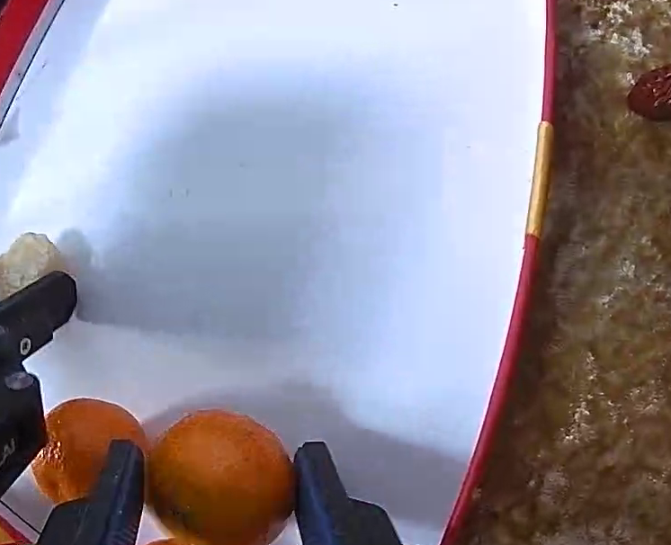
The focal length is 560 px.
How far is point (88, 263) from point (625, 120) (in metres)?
0.185

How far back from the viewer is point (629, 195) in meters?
0.133

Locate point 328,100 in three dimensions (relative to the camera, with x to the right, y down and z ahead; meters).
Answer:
(-0.001, -0.054, 0.169)

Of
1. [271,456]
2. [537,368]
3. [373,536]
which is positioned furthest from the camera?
[537,368]

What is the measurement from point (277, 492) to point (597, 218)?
0.104 metres

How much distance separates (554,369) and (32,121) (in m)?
0.245

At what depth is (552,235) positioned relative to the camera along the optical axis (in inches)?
5.46

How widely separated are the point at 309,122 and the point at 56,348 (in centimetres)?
12.1

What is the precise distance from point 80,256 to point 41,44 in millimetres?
151

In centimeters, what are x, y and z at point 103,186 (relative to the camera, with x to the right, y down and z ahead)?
(-8.7, -3.4, 19.7)

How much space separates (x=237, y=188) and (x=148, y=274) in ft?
0.135

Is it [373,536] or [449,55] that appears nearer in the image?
[373,536]

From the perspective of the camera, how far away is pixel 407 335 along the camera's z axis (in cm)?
13.9

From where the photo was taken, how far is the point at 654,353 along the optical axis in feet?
0.395

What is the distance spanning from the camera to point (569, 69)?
5.87 inches

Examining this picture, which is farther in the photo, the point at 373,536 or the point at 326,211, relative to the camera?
the point at 326,211

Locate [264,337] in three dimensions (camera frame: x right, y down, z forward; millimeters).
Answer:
(-20, 18, 153)

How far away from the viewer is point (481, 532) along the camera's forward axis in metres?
0.121

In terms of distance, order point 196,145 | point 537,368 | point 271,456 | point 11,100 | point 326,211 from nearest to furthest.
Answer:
point 271,456 → point 537,368 → point 326,211 → point 196,145 → point 11,100

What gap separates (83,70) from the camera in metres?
0.228

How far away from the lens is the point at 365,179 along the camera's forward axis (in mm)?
156

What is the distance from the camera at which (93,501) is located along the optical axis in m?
0.086

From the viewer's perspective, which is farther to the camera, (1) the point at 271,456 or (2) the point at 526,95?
(2) the point at 526,95
